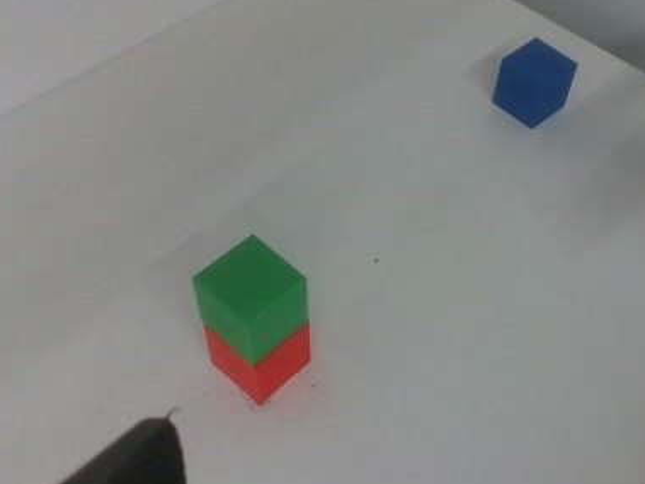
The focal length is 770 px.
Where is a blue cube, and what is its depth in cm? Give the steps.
Pixel: (535, 80)
Edges: (503, 63), (564, 102)
Span in pixels = √((564 - 503)² + (102 - 63)²) = 72 px
Actual span ≈ 6.7 cm
Depth = focal length × actual span / span in pixels = 770 × 6.7 / 72 = 71.7 cm
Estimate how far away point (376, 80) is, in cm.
73.7
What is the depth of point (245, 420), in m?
0.53
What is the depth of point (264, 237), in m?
0.62
